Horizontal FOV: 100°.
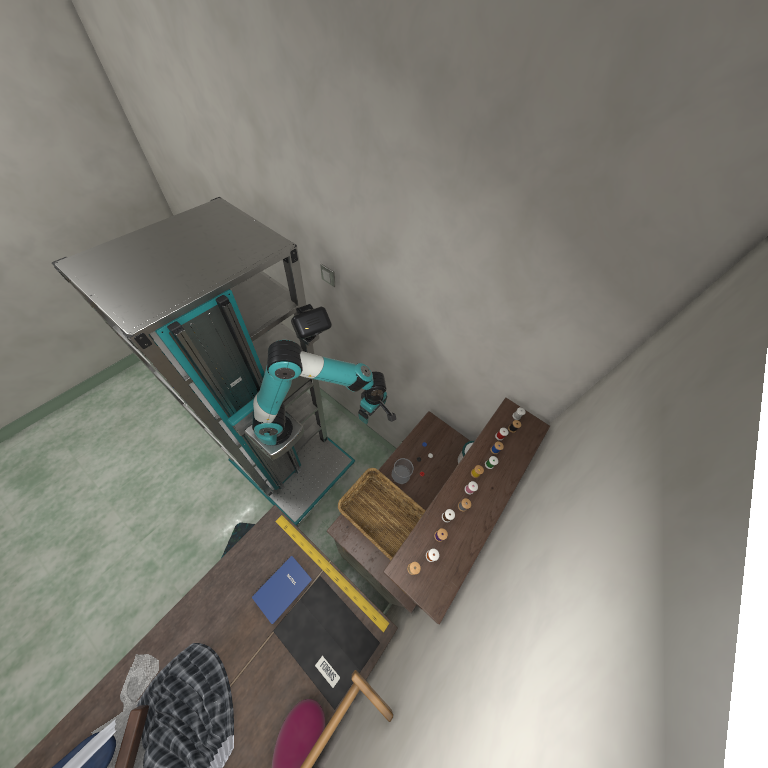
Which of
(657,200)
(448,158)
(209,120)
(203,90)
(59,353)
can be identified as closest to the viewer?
(657,200)

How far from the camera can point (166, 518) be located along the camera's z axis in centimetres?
202.5

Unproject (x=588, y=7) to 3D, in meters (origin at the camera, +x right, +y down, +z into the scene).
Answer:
(0.342, -0.630, 0.530)

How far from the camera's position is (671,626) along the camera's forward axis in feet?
0.838

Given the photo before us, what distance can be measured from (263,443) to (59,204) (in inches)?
75.05

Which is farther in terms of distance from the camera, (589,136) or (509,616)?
(589,136)

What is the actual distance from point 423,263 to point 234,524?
196.3 cm

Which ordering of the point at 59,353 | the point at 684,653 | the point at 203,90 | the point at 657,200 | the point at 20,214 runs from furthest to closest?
the point at 59,353
the point at 20,214
the point at 203,90
the point at 657,200
the point at 684,653

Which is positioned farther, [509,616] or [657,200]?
[657,200]

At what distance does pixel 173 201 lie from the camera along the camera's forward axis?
6.851ft

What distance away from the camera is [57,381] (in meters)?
2.261

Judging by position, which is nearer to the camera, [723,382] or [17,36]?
[723,382]

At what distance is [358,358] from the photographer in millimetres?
1820

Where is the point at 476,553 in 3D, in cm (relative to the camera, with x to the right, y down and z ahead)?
(25.6, 46.8, 87.5)

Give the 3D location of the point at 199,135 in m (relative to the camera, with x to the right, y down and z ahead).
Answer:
(-0.844, -1.137, 1.448)

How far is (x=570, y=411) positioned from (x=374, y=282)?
87.0 cm

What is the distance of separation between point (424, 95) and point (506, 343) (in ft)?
2.351

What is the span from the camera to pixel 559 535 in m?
0.530

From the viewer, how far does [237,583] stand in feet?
4.028

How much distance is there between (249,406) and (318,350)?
0.960m

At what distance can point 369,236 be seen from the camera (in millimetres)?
1171

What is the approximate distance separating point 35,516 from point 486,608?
9.060ft

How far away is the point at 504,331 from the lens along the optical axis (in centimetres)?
105.2
